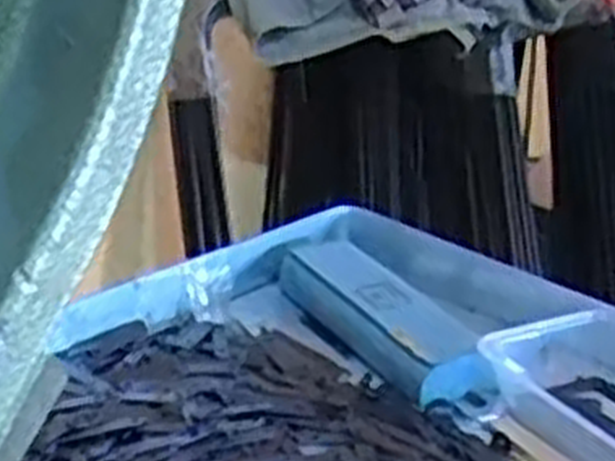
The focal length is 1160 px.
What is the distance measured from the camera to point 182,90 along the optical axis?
60.51 inches

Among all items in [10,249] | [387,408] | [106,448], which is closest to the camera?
[10,249]

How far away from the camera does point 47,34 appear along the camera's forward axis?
219mm

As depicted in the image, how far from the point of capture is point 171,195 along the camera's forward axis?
64.93 inches

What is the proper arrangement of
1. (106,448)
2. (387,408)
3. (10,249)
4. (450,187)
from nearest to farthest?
(10,249), (106,448), (387,408), (450,187)

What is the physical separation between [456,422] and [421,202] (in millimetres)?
1075

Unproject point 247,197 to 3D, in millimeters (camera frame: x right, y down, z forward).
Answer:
(-98, -54, 1888)

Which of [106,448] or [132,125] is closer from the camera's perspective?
[132,125]

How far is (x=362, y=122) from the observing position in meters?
1.633

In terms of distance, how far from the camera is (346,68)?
5.205ft

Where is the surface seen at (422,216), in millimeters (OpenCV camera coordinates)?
(166, -20, 1709)

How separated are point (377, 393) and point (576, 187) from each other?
1.262 meters

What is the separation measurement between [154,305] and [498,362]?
0.203 m

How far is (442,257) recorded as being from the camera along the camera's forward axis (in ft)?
2.605

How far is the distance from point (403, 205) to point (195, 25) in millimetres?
413

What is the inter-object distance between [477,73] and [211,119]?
0.359m

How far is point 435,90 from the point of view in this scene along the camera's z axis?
1638 mm

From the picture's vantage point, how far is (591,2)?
1658 millimetres

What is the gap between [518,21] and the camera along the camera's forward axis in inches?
61.53

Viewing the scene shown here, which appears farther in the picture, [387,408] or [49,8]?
[387,408]

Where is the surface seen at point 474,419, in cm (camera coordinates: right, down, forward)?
(9.2, 10.5, 65.1)

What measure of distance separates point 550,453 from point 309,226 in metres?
0.255
